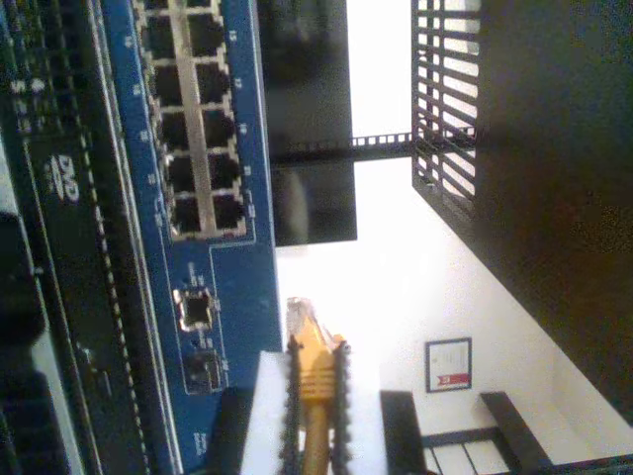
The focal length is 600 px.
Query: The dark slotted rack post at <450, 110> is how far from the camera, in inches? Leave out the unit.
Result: 19.7
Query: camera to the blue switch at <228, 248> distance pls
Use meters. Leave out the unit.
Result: 0.211
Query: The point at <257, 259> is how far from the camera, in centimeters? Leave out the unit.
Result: 21.4
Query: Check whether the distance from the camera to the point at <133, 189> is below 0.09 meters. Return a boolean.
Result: False
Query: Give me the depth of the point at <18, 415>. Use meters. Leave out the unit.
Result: 0.204
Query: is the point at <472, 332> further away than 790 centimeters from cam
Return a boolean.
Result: False
